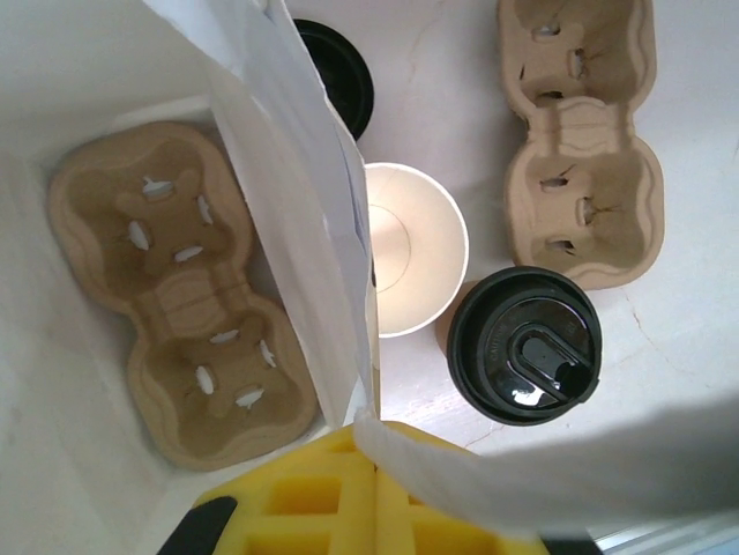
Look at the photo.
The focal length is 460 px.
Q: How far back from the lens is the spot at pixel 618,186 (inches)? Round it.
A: It's roughly 12 inches from the lens.
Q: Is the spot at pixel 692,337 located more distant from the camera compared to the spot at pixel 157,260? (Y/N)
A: Y
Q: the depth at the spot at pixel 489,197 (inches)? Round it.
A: It's 13 inches away.
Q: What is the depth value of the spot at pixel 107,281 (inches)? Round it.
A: It's roughly 10 inches from the lens.
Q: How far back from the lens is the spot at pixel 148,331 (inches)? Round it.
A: I'd say 10 inches.
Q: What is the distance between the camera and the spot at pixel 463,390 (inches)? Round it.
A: 10 inches.
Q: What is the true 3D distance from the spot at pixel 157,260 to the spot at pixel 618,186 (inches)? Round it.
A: It's about 12 inches.
